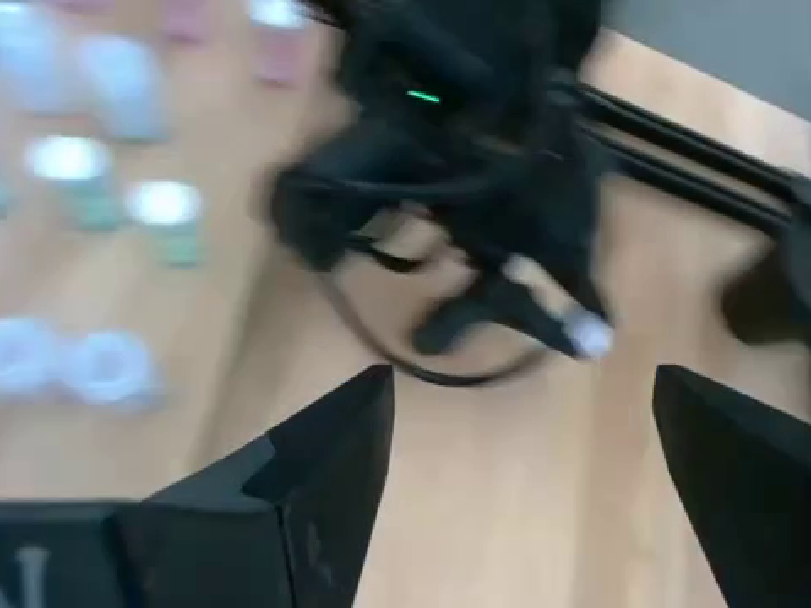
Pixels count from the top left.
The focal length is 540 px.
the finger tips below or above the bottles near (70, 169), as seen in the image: below
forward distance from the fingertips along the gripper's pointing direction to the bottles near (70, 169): 0.19 m
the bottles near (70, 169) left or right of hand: left
